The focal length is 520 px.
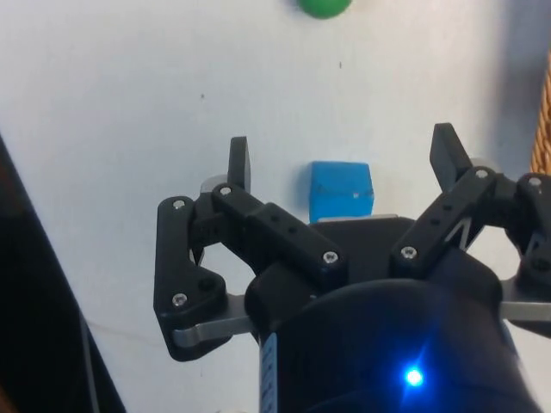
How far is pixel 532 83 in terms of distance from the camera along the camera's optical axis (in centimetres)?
41.6

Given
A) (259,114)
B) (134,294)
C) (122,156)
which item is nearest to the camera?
(259,114)

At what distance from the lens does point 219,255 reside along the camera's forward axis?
553 millimetres

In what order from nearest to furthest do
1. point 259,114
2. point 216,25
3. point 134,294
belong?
1. point 216,25
2. point 259,114
3. point 134,294

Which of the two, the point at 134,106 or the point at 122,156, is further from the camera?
the point at 122,156

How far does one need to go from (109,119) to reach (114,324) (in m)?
0.288

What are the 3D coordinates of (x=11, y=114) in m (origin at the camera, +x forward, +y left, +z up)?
(0.452, 0.227, 0.086)

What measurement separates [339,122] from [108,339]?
1.343 ft

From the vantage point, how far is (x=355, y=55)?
406 mm

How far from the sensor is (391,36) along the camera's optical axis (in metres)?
0.396

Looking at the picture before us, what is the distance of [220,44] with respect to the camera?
0.404 m

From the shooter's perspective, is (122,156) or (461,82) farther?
(122,156)

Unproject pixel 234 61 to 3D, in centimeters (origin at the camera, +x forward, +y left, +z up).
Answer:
(41.2, 3.3, 12.1)

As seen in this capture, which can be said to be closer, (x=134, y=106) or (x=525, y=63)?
(x=525, y=63)

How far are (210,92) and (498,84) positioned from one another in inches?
9.05

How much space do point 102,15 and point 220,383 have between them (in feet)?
1.620

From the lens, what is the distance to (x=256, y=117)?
0.444 meters

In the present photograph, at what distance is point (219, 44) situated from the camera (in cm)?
40.4

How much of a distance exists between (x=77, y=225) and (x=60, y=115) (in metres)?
0.127

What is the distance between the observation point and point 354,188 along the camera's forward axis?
43.9 cm

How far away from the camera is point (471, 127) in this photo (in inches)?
17.46

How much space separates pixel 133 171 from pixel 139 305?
0.194m

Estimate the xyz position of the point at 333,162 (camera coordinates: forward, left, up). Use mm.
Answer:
(468, -50, 48)
